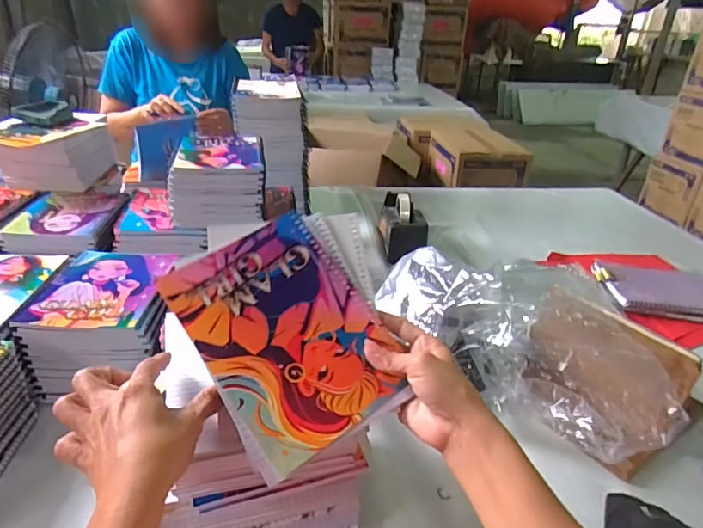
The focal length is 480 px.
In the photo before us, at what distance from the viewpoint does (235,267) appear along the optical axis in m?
0.434

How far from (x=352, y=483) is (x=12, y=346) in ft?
1.401

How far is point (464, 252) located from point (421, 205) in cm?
31.1

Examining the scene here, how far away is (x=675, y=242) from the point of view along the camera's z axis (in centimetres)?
108.4

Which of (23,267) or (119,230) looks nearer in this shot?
(23,267)

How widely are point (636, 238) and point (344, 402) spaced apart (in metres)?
1.068

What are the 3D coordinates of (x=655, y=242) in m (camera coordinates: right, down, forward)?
(0.714, -0.052, 1.131)

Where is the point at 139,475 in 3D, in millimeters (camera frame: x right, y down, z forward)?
(-126, 125, 286)

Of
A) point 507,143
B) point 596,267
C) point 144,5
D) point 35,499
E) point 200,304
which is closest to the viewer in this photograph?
point 200,304

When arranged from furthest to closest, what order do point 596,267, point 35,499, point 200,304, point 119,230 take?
point 596,267 → point 119,230 → point 35,499 → point 200,304

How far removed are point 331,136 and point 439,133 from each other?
47.0cm

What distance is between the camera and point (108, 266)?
70.7cm

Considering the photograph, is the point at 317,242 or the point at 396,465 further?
the point at 396,465

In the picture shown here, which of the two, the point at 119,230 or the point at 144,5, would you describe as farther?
the point at 144,5

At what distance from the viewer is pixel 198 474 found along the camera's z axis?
1.256 feet

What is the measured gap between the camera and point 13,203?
0.890 meters

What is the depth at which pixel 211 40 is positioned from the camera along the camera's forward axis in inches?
53.10

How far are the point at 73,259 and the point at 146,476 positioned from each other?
0.547m

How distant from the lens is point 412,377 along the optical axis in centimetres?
38.0

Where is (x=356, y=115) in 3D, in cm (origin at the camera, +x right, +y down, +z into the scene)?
(2.3, -70.8, 229.8)

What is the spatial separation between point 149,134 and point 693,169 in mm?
1917

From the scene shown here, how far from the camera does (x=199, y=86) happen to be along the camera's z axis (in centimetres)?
136.4

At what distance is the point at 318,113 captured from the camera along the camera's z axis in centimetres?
228.7
